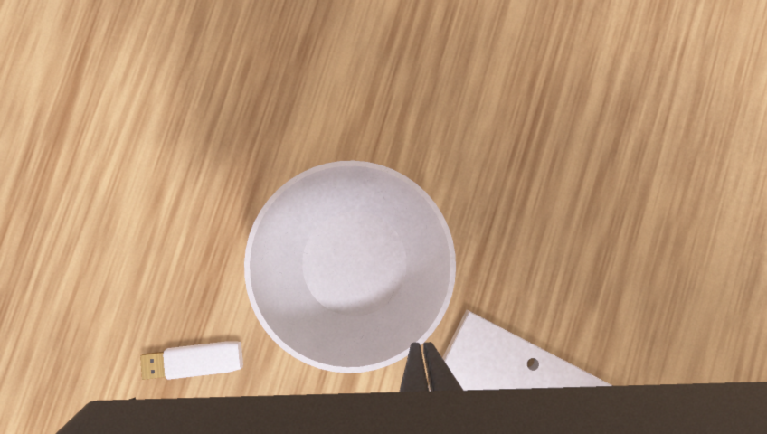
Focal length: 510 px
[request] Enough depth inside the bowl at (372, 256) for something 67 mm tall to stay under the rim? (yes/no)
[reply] no
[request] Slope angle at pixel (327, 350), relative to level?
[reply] about 73°
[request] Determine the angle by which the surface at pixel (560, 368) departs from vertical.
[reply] about 90°
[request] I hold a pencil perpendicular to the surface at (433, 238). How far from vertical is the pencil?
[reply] about 71°
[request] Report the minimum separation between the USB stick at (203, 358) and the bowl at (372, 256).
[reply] about 35 mm
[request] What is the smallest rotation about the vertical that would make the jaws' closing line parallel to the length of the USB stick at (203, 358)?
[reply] about 5°
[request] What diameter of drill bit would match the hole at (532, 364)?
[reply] about 6 mm
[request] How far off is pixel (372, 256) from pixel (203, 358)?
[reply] about 97 mm
